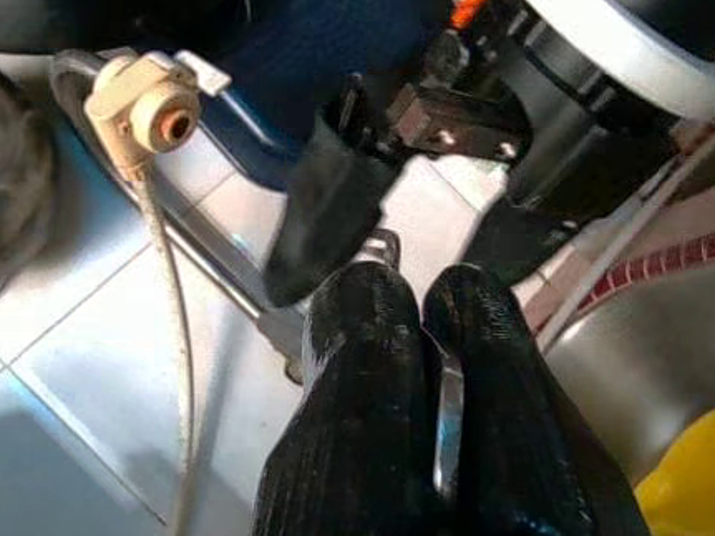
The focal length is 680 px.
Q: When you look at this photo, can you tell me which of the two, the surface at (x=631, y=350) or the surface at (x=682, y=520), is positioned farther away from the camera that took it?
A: the surface at (x=631, y=350)
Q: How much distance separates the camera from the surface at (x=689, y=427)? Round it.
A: 45 cm
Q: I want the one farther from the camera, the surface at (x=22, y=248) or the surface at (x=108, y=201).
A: the surface at (x=108, y=201)
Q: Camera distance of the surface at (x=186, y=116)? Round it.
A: 40 cm
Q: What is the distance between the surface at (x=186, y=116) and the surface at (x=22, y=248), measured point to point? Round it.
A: 17 cm
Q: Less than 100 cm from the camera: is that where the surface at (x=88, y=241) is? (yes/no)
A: yes
